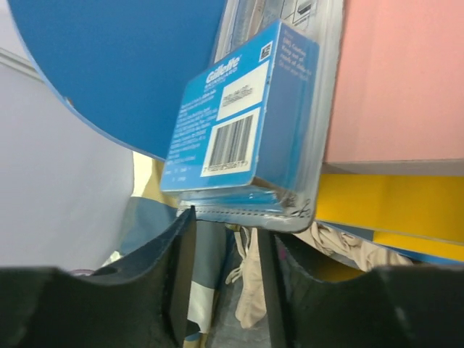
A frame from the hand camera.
Operator: I need the beige cloth at (329, 241) at the white-blue box at (239, 135). Do I move it left or right in the picture?
Robot: left
Operator: In this wrist-camera image, is the white-blue box at (239, 135) closer to the camera than the beige cloth at (329, 241) or farther from it?
Robot: closer
Operator: To get the beige cloth at (329, 241) to the white-blue box at (239, 135), which way does it have to go in the frame: down or up?
Robot: up
